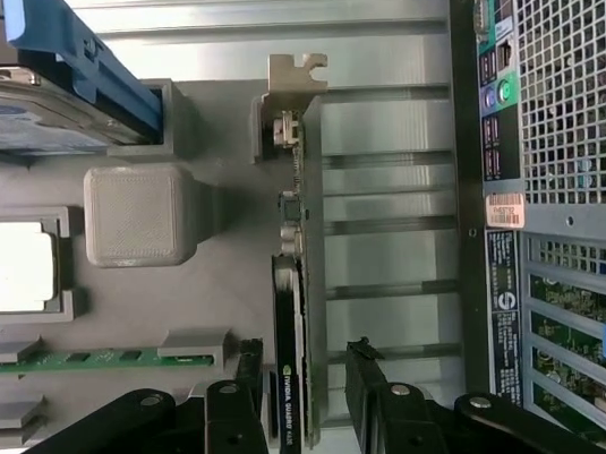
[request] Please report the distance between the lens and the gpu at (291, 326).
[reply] 190 millimeters.
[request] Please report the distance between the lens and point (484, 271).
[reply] 262 millimeters.
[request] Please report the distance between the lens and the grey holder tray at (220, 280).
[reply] 264 millimeters.
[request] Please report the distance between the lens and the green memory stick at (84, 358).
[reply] 245 millimeters.
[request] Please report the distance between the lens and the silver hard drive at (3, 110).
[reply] 140 millimeters.
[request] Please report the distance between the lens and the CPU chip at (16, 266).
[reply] 239 millimeters.
